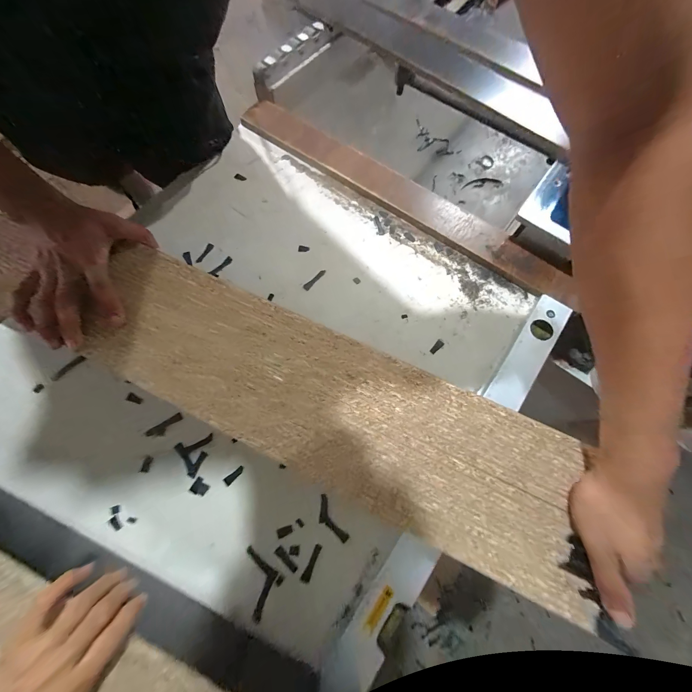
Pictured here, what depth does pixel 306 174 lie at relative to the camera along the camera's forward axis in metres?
0.558

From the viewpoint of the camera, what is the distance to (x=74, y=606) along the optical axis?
0.873 ft

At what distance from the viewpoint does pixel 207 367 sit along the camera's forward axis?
346mm

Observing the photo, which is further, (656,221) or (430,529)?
(430,529)

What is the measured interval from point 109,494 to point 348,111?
193.1 centimetres

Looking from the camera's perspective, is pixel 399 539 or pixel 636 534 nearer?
pixel 636 534

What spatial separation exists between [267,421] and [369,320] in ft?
0.724

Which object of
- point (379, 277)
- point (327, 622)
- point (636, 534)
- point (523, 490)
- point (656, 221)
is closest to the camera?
point (656, 221)

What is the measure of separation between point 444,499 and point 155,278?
429mm

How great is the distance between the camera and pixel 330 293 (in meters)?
0.487

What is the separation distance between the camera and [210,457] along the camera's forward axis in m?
0.409

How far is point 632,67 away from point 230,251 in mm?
502

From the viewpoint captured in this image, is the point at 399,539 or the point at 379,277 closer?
the point at 399,539

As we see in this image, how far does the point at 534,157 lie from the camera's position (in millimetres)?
1565

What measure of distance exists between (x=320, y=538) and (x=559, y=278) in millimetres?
518

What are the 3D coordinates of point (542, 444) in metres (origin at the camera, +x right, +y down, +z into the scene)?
(0.205, 0.103, 0.309)

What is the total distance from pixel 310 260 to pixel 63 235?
320mm

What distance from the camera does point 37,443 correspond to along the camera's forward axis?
0.404 meters

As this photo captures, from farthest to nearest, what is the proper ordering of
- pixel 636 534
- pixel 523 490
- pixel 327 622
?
pixel 327 622 > pixel 523 490 > pixel 636 534

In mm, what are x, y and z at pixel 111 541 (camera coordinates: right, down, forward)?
(-297, 248, 374)

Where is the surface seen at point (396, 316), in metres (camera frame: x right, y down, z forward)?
(0.081, -0.047, 0.470)

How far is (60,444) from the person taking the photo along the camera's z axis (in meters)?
0.404

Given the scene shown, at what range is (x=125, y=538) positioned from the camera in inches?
14.81
